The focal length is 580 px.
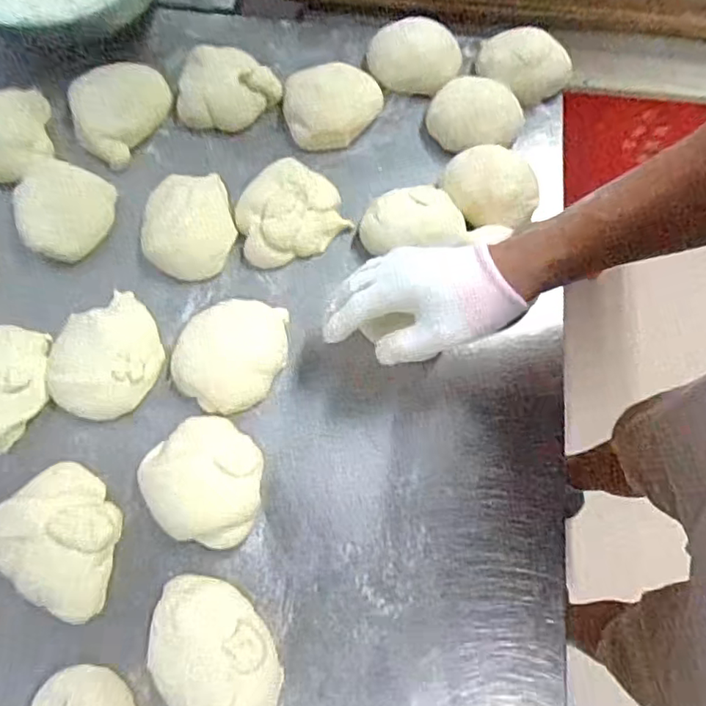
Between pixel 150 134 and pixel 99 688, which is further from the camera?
pixel 150 134

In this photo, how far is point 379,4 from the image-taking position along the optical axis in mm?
847

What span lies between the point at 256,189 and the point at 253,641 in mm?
429

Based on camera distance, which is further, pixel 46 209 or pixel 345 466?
pixel 46 209

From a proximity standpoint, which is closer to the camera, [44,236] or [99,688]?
[99,688]

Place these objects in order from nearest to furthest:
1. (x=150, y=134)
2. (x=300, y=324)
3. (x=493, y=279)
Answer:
(x=493, y=279)
(x=300, y=324)
(x=150, y=134)

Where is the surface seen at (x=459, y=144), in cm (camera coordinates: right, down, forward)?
(12.0, -23.4, 65.6)

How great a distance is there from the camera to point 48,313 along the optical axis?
602mm

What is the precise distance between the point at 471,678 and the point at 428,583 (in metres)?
0.081

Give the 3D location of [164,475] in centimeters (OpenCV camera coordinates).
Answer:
(-16.0, 10.4, 49.5)

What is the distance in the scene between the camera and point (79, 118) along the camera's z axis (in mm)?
658

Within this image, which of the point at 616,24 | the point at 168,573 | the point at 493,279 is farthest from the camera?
the point at 616,24

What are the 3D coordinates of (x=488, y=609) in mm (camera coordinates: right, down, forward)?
(116, 220, 500)

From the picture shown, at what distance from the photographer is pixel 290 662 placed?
0.485 m

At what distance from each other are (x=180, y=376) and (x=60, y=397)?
0.363 ft

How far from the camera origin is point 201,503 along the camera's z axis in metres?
0.488

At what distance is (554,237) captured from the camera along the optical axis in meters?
0.429

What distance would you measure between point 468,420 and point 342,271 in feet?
0.671

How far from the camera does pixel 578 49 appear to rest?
33.22 inches

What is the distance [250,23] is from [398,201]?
0.341 metres

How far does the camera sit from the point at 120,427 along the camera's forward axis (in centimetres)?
56.1

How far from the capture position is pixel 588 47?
0.837m

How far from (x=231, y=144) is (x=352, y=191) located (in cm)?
15.1
